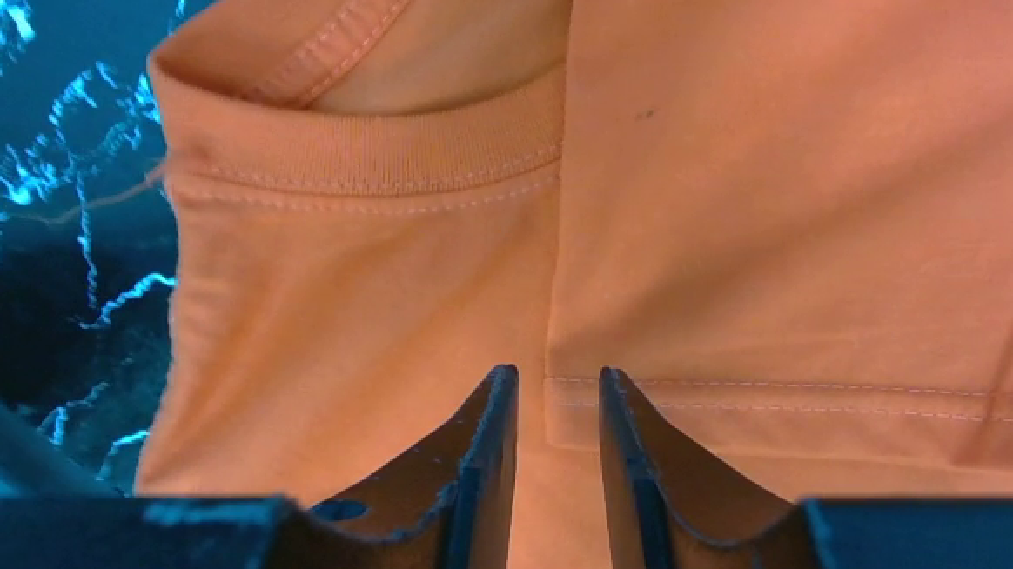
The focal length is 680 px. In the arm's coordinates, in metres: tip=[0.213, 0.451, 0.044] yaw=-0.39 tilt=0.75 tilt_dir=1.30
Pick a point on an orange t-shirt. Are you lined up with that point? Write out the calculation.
Orange t-shirt: at (752, 141)
Spot straight below the gripper: (568, 357)
Error right in the picture: about 0.045 m
Error up in the picture: about 0.053 m
Picture right, in the arm's axes = (cos(yaw), sin(yaw)) = (cos(-0.39), sin(-0.39)) = (0.925, -0.380)
Picture up, in the arm's axes = (-sin(yaw), cos(yaw)) = (0.380, 0.925)
Move = error right * picture right + error up * picture up = 0.045 * (0.925, -0.380) + 0.053 * (0.380, 0.925) = (0.062, 0.032) m
Goal = tip + move = (0.213, 0.451) + (0.062, 0.032) = (0.275, 0.483) m
Length of the move = sqrt(0.062^2 + 0.032^2) = 0.070 m
Lined up (within 0.02 m)? 0.070 >= 0.02, so no
